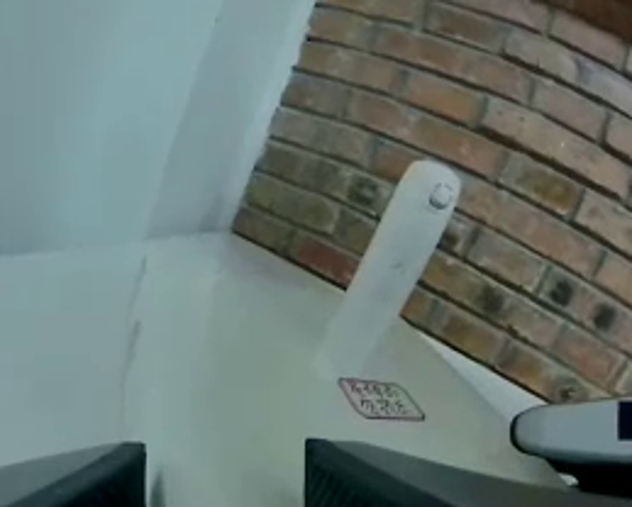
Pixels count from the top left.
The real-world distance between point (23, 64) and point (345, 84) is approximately 46.6 cm.
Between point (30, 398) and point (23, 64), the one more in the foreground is point (30, 398).
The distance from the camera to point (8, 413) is 13.7 cm.
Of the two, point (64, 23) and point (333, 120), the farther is point (333, 120).
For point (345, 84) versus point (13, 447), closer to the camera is point (13, 447).
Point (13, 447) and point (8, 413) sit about 2.3 cm from each other.
